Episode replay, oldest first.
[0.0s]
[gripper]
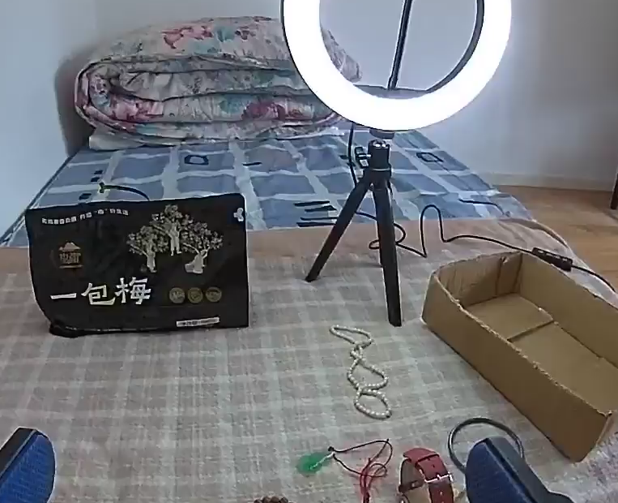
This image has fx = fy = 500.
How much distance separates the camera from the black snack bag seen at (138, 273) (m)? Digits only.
0.505
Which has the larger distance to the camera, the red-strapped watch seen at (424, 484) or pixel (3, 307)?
pixel (3, 307)
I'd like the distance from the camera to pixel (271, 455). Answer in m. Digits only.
0.383
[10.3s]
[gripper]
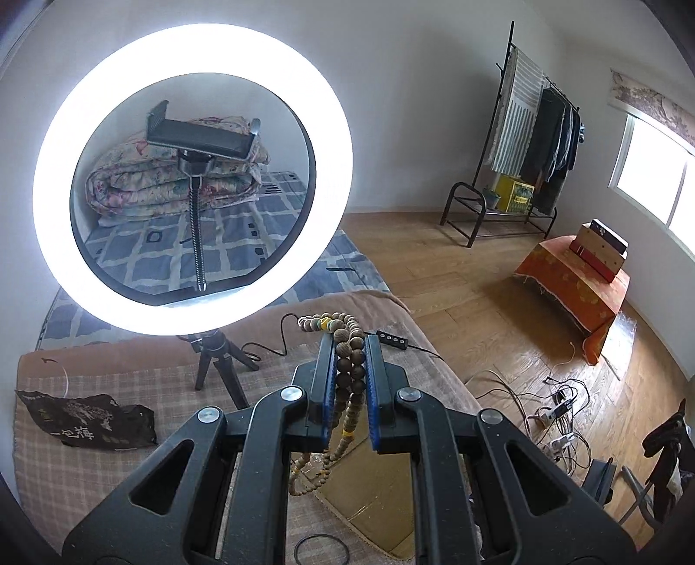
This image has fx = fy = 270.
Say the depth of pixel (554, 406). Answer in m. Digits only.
0.750
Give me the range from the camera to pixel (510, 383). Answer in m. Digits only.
0.846
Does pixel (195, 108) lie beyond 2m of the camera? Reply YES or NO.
NO
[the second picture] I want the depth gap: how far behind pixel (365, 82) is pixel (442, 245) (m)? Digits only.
0.379
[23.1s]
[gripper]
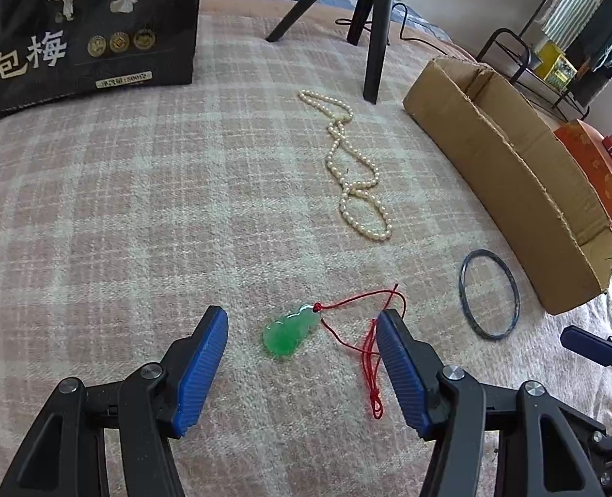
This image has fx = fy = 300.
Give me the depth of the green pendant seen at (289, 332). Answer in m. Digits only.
0.141
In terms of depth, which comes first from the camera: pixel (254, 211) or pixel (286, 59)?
pixel (254, 211)
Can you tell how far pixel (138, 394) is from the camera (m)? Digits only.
0.064
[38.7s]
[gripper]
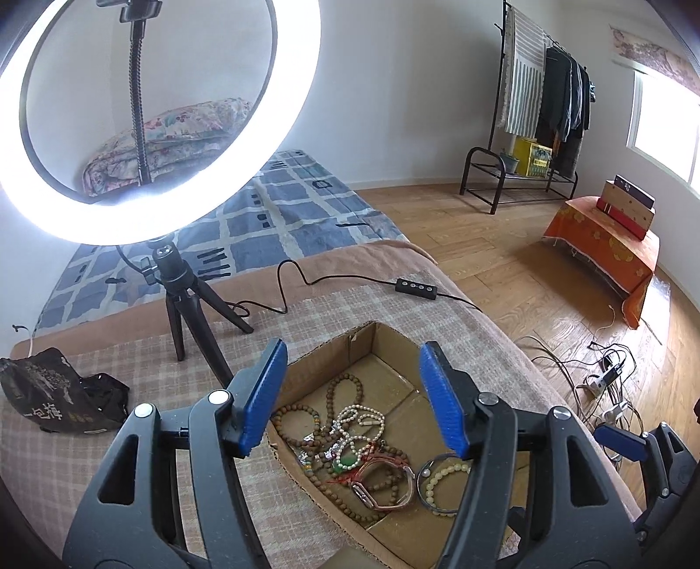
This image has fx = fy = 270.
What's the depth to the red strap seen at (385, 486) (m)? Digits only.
0.200
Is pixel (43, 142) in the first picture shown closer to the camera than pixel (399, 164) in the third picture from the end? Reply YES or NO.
YES
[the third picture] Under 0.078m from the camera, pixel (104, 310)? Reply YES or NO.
NO
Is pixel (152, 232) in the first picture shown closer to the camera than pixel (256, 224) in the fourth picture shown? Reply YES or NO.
YES
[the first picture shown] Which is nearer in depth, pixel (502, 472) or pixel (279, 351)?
pixel (502, 472)
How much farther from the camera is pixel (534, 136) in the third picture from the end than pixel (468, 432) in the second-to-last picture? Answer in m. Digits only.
1.443
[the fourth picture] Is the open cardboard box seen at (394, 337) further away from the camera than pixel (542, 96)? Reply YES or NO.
NO
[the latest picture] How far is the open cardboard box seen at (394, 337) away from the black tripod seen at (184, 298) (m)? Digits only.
0.223
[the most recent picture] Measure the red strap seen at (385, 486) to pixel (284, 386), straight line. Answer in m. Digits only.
0.147
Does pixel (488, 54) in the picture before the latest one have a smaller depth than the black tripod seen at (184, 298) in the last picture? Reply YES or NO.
NO
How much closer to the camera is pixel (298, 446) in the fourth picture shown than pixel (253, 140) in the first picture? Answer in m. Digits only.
1.076
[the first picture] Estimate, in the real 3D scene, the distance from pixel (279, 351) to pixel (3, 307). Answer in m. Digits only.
0.357
